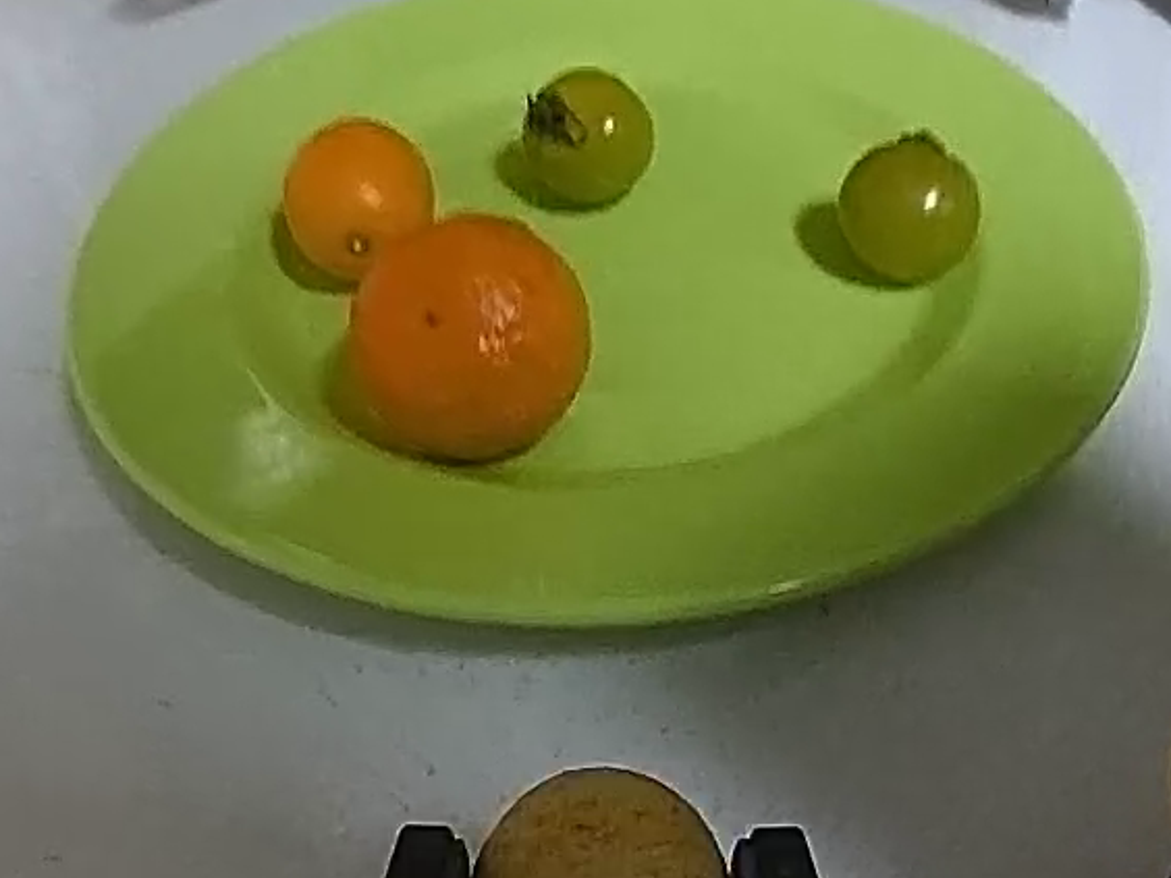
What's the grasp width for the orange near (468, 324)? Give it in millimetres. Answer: 40 millimetres, roughly.
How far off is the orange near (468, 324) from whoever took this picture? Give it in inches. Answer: Roughly 7.9 inches from the viewpoint.
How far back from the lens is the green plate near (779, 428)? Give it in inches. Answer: About 8.8 inches from the camera.
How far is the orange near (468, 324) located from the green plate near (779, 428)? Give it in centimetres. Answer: Around 5.9 centimetres.
